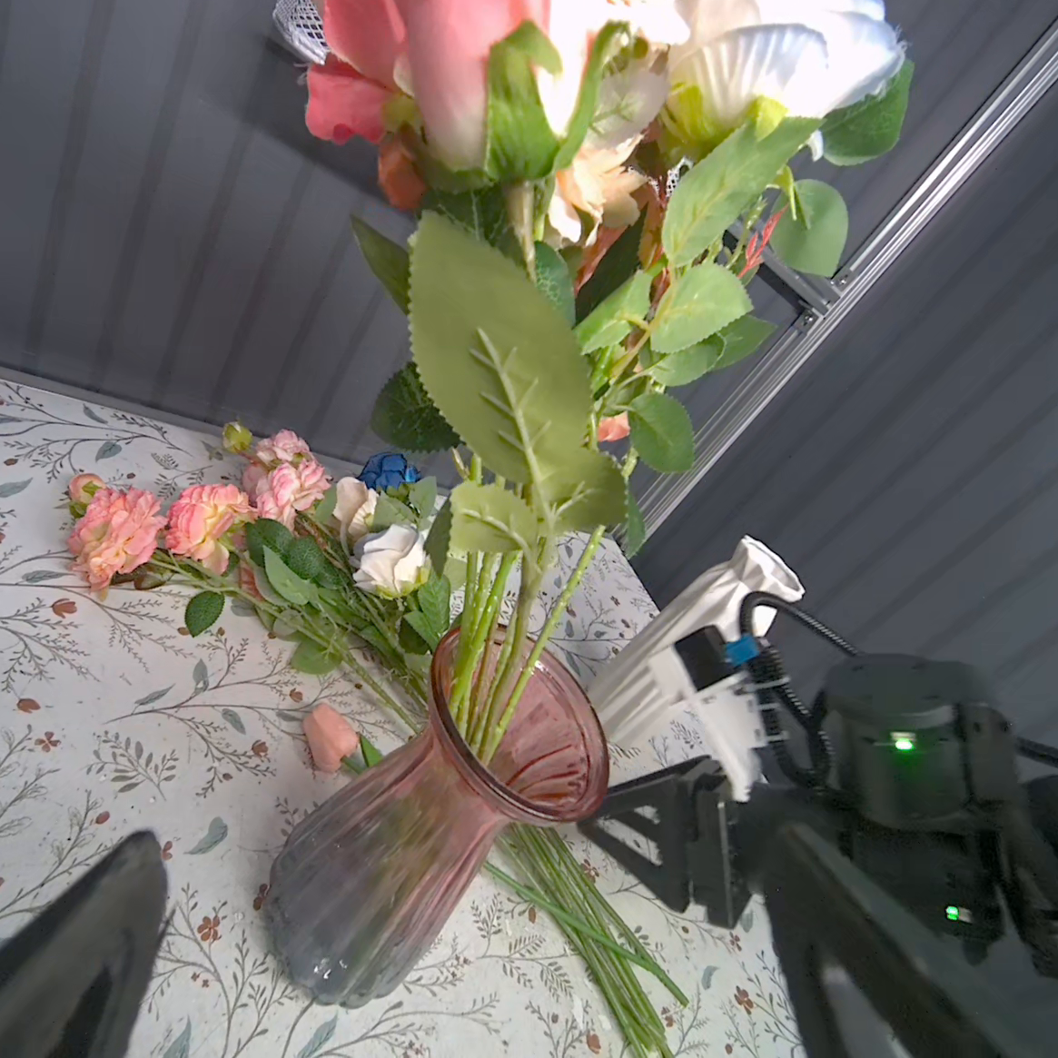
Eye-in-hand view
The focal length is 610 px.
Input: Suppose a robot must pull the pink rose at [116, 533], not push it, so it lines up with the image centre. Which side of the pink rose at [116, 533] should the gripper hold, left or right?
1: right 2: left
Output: 1
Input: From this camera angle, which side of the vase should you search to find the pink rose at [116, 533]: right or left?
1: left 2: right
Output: 1
